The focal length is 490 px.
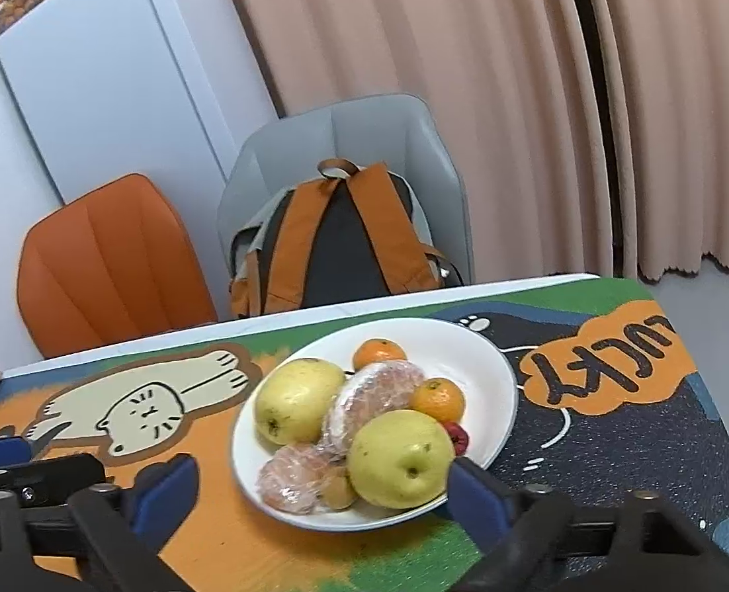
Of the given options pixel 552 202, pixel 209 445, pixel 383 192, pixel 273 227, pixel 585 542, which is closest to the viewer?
pixel 585 542

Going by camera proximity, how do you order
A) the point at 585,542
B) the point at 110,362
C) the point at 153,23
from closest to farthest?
1. the point at 585,542
2. the point at 110,362
3. the point at 153,23

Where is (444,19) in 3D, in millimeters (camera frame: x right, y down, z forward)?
(249, -814, 1275)

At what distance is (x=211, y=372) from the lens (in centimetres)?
50.9

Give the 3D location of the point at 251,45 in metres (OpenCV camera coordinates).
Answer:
(-0.333, -0.792, 1.378)

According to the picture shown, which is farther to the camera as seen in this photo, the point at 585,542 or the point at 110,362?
the point at 110,362

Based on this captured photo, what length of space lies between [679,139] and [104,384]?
1682mm

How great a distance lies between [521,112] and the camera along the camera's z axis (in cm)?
140.1

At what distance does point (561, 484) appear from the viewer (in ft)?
0.930

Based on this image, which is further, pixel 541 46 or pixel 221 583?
pixel 541 46

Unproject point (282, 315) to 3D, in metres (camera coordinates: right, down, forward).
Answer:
(-0.095, 0.023, 0.570)

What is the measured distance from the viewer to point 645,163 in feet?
4.512

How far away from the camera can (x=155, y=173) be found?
1.119 meters

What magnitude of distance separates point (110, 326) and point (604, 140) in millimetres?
1554

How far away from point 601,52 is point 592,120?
22.2 centimetres

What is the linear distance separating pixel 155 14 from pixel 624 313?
3.576ft

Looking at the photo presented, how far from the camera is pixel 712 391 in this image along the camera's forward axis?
1121 millimetres

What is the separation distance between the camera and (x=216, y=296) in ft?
3.871

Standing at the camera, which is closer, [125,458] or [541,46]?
[125,458]

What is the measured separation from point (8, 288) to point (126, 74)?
597 millimetres

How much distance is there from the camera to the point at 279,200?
87.7cm

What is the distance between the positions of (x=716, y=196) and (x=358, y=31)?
1336 millimetres

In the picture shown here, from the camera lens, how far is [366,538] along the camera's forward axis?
0.946ft
